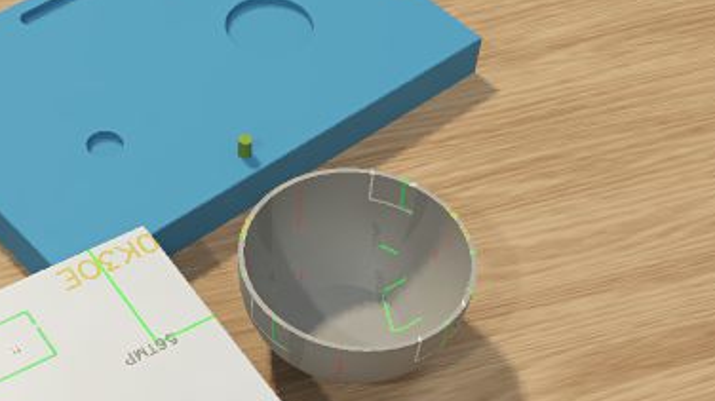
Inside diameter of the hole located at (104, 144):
0.6 in
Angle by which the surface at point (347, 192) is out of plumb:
7°
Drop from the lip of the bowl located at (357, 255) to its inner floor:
1.6 in
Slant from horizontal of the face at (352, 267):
43°
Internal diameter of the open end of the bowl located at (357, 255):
3.1 in
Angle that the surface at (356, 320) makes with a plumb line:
90°
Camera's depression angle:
47°
